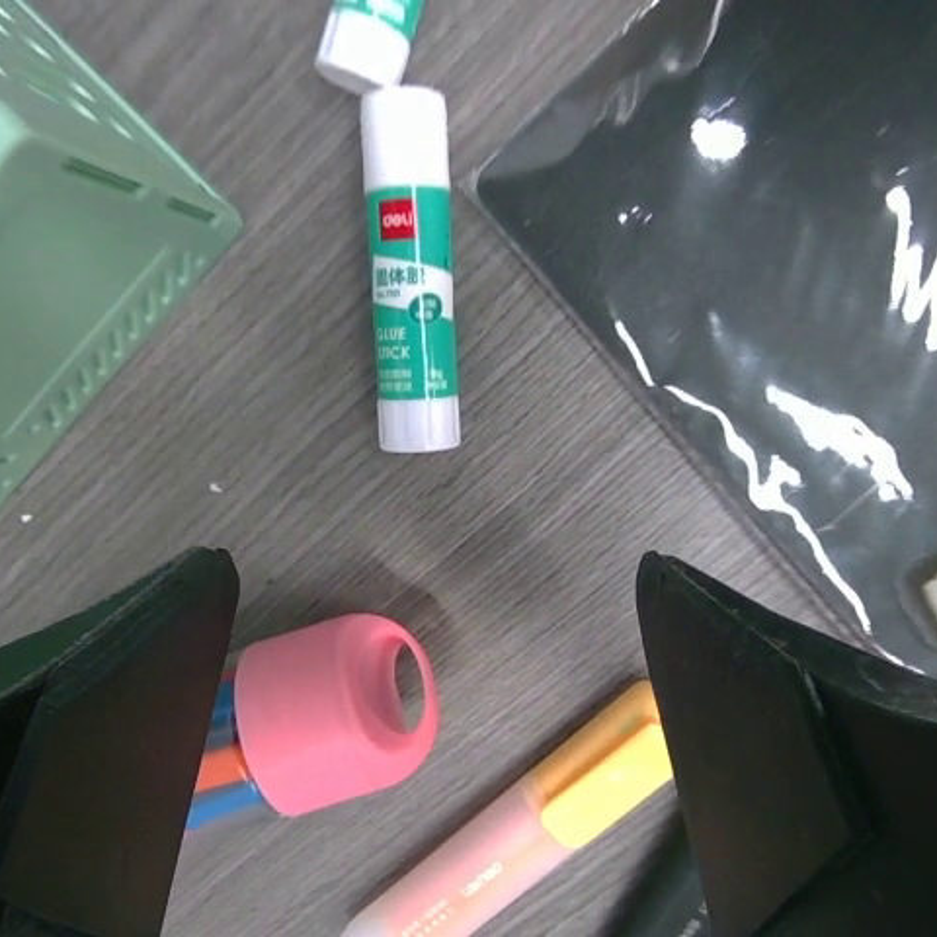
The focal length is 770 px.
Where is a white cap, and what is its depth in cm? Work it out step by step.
Position in the image: (364, 53)
Opposite edges: (321, 40), (404, 68)
Apparent span = sqrt((404 - 321)**2 + (68 - 40)**2) = 88 px
Actual span ~ 1.9 cm
Distance from the camera = focal length * actual span / apparent span = 770 * 1.9 / 88 = 16.6 cm
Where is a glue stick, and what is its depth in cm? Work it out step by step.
Position in the image: (403, 118)
Opposite edges: (403, 86), (417, 451)
Apparent span = sqrt((417 - 403)**2 + (451 - 86)**2) = 365 px
Actual span ~ 8.0 cm
Distance from the camera = focal length * actual span / apparent span = 770 * 8.0 / 365 = 16.9 cm
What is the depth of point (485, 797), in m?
0.212
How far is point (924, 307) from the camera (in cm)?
17.6
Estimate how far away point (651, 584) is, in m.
0.138
